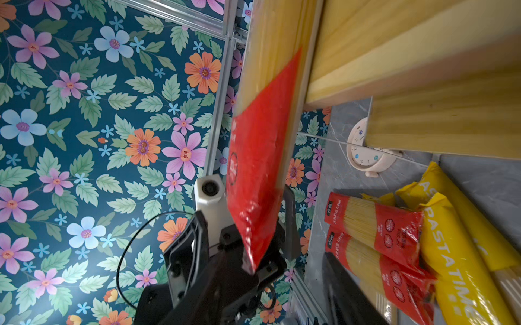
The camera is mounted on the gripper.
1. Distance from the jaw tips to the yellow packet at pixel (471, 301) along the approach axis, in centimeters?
Measured along the approach axis, the fingertips are short of the yellow packet at pixel (471, 301) by 6.4 cm.
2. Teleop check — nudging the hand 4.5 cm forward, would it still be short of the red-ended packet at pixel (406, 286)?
yes
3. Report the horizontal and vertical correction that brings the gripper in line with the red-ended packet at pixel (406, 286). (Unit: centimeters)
Before approaching the red-ended packet at pixel (406, 286), the arm must first move 20.9 cm right and 21.0 cm down.
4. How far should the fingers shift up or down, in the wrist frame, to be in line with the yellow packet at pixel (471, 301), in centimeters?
The vertical component of the yellow packet at pixel (471, 301)'s offset from the gripper axis, in the wrist image, is 17.3 cm down.
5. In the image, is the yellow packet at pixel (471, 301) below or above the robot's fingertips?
The yellow packet at pixel (471, 301) appears below the robot's fingertips in the image.
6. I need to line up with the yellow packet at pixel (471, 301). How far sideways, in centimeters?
The off-center distance of the yellow packet at pixel (471, 301) from the gripper centerline is 25.4 cm right.
